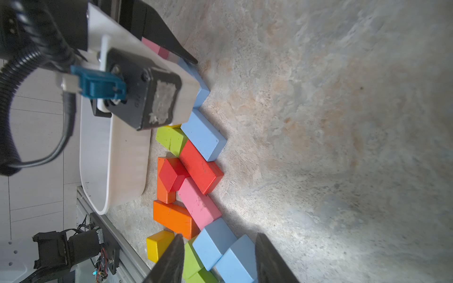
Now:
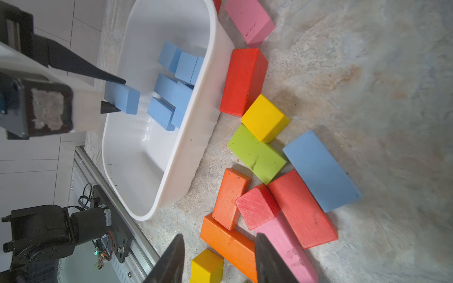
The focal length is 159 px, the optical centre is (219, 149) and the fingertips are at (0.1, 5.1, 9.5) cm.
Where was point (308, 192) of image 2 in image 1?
[196, 151]
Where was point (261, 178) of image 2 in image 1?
[174, 154]
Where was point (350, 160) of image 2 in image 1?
[218, 121]
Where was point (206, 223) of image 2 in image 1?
[155, 206]
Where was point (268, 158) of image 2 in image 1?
[175, 138]
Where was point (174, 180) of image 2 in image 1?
[120, 174]
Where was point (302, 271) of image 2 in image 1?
[205, 212]
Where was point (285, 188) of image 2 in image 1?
[186, 155]
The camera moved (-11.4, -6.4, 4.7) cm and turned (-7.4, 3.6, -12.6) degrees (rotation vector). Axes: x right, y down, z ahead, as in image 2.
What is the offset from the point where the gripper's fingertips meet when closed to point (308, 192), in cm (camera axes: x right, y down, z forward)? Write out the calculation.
Same point in image 1: (196, 151)
Lens distortion: small
Corrected for the turn = (196, 151) rotated by (7.4, -3.6, 12.6) degrees = (188, 124)
Disparity in x = 188 - 308 = -120 px
Pixels from centre = 188 - 219 = -31 px
Depth = (focal length * move right - pixels from centre * move ahead) / disparity = (159 * (-11.4) - (-31) * 4.7) / (-120) = (-1812.6 - (-145.7)) / (-120) = -1666.9 / (-120) = 13.9 cm
Right of the camera ~ 7.8 cm
Down from the camera ~ 3.4 cm
Offset = (right, down, depth) - fingertips = (7.8, 3.4, 13.9) - (0.1, 5.1, 9.5) = (7.7, -1.7, 4.4) cm
Between the fingers? no
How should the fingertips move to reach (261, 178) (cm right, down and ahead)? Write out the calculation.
Same point in image 1: (174, 154)
Lens distortion: small
Corrected for the turn = (174, 154) rotated by (7.4, -3.6, 12.6) degrees = (165, 122)
Disparity in x = 165 - 261 = -96 px
Pixels from centre = 165 - 219 = -54 px
Depth = (focal length * move right - pixels from centre * move ahead) / disparity = (159 * (-11.4) - (-54) * 4.7) / (-96) = (-1812.6 - (-253.8)) / (-96) = -1558.8 / (-96) = 16.2 cm
Right of the camera ~ 4.2 cm
Down from the camera ~ 2.7 cm
Offset = (right, down, depth) - fingertips = (4.2, 2.7, 16.2) - (0.1, 5.1, 9.5) = (4.1, -2.4, 6.7) cm
Between the fingers? no
